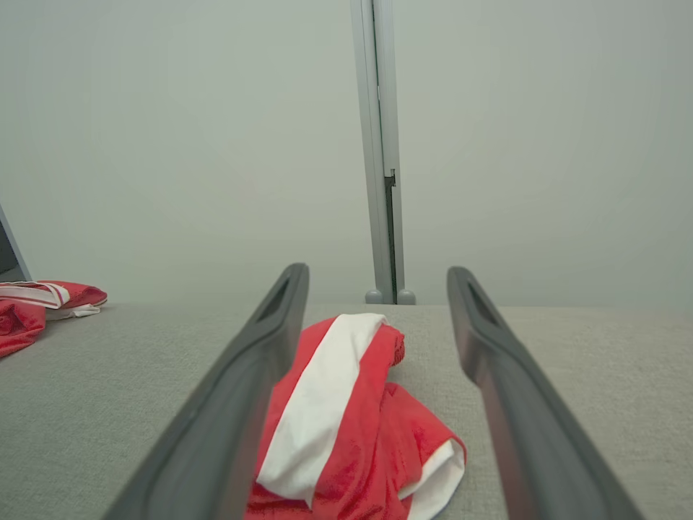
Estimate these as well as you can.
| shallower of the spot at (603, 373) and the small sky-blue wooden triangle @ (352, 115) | Small sky-blue wooden triangle not visible |
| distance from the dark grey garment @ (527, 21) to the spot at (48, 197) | Not found |
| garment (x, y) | (362, 432) |
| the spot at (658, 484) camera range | 19.9 centimeters |
